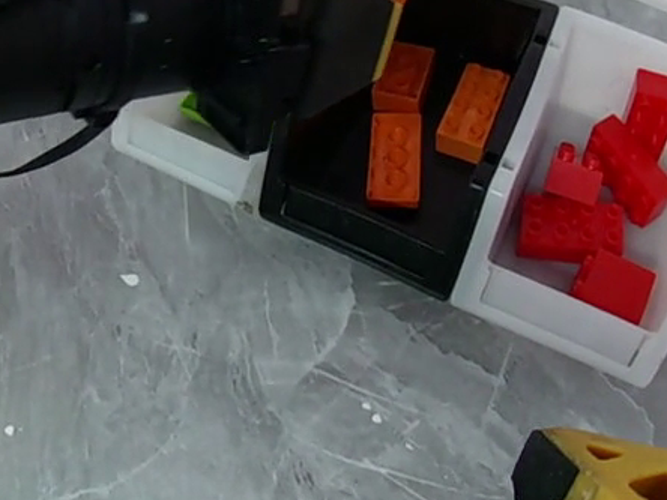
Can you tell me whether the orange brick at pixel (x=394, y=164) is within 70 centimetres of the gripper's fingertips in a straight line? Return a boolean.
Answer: True
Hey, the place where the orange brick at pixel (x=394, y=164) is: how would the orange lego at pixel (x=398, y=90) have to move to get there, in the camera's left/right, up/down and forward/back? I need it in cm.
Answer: 0.9 centimetres left; 4.7 centimetres down; 2.2 centimetres back
